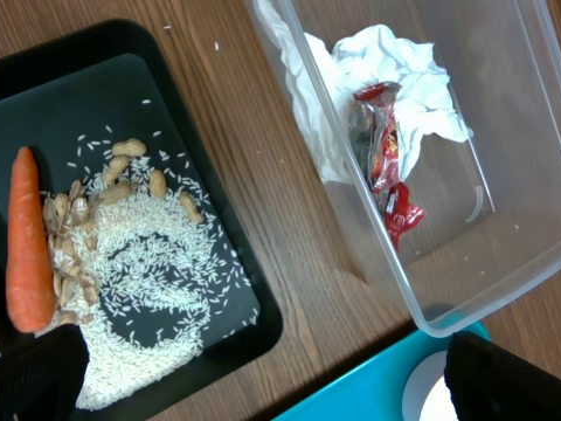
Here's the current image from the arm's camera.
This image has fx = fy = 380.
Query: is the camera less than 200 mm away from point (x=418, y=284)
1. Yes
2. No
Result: 2.
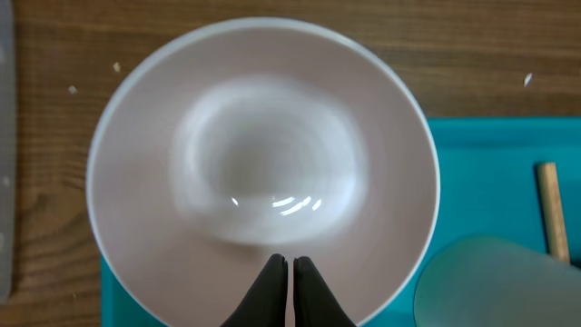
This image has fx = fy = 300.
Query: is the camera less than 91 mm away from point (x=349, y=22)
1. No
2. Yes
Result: 1.
